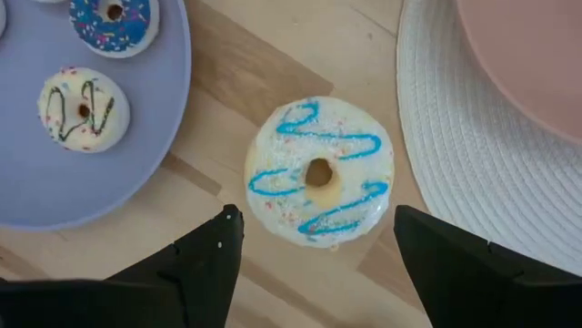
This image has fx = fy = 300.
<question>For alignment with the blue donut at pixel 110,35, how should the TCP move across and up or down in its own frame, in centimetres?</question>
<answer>11.1 cm to the left; 6.6 cm up</answer>
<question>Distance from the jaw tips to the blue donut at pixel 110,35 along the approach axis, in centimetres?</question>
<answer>8.1 cm</answer>
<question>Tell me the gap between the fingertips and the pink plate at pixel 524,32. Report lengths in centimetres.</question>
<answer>15.6 cm</answer>
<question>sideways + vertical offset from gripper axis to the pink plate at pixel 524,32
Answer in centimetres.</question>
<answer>11.6 cm to the right; 6.8 cm up</answer>
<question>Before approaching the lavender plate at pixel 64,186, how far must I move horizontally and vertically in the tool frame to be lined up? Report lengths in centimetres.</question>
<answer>15.3 cm to the left; 2.0 cm down</answer>
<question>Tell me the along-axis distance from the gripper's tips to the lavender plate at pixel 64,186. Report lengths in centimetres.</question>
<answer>7.1 cm</answer>
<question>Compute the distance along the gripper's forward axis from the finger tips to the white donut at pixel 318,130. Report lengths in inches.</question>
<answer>2.0 in</answer>
